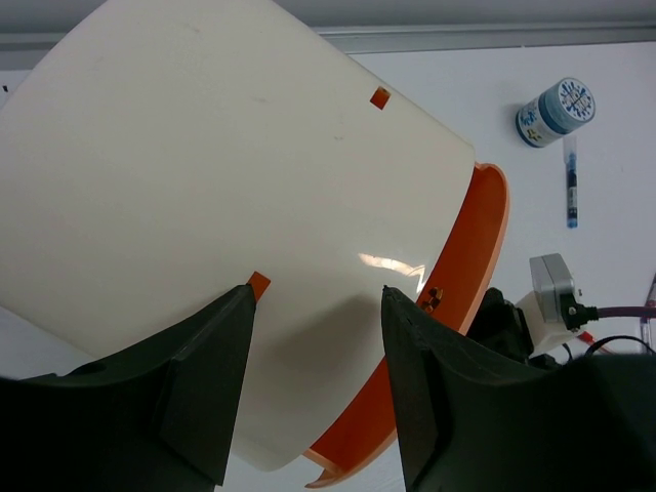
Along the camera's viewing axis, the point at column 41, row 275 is 14 centimeters out.
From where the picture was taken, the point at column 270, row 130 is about 16 centimeters away.
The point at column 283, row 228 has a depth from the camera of 16 centimeters.
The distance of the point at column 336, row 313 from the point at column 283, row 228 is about 4 centimeters.
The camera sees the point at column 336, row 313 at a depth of 16 centimeters.
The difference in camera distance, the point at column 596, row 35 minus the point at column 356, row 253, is 50 centimeters.
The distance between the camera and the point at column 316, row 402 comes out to 16 centimeters.
